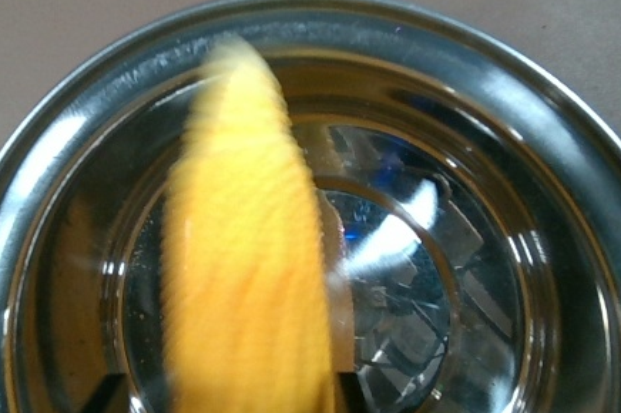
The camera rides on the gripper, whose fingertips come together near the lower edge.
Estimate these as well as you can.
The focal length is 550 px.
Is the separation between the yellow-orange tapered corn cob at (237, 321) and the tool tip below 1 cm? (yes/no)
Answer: no
